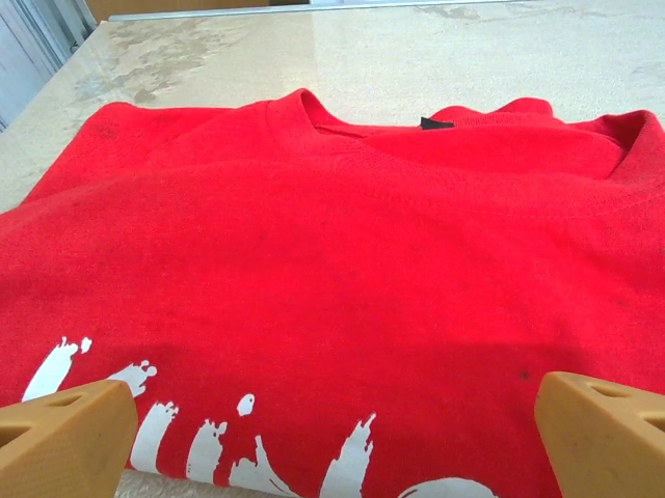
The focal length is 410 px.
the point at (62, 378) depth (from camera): 12.6 cm
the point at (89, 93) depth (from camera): 30.6 cm
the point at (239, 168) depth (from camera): 15.2 cm
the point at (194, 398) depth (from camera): 11.9 cm
